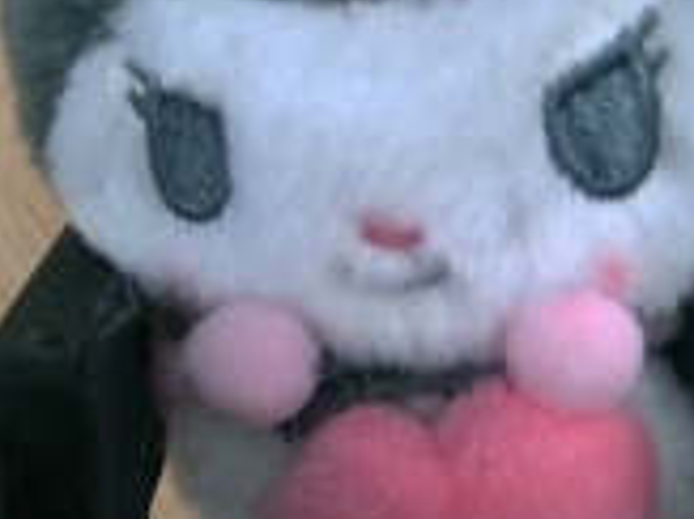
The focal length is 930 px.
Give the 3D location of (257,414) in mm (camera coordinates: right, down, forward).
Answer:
(-7, 13, 76)

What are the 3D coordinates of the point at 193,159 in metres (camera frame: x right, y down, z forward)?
(-0.012, -0.008, 0.072)

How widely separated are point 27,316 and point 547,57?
46mm

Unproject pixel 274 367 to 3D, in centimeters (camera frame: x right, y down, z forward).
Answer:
(-0.6, 0.9, 7.4)

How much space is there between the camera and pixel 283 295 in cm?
7.5

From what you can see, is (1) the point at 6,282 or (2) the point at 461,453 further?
(1) the point at 6,282

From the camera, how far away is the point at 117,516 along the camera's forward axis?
76 millimetres

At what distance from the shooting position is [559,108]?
0.068 m

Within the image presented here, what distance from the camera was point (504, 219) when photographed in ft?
0.229

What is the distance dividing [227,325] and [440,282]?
0.017 meters

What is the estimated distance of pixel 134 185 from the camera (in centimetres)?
7.5

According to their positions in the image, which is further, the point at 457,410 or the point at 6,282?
the point at 6,282

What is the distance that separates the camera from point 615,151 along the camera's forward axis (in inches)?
2.72

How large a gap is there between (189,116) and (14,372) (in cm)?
2.4

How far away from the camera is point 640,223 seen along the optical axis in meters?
0.072

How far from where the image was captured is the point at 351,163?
69 millimetres

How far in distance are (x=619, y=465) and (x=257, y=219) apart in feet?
0.111

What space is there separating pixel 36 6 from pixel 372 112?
0.029 m

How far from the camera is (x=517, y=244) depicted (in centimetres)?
7.1

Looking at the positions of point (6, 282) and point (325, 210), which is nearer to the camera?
point (325, 210)
